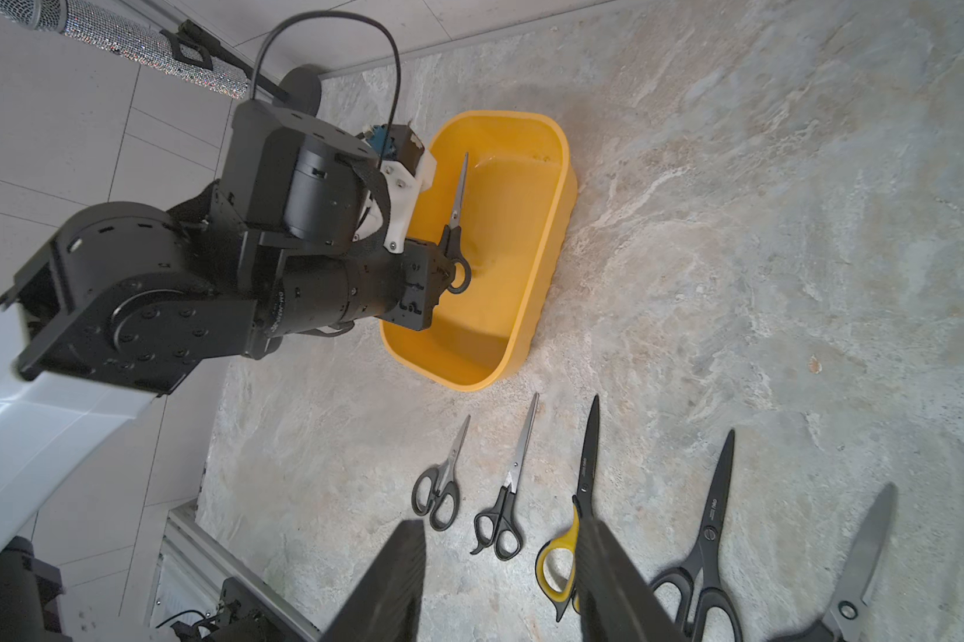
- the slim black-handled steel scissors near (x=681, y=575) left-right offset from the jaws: right: 5.7 in
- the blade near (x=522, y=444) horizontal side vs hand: right
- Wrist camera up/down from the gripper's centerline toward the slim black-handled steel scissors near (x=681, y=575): down
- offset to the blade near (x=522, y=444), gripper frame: right: 0.8 in / down: 7.8 in / forward: 9.3 in
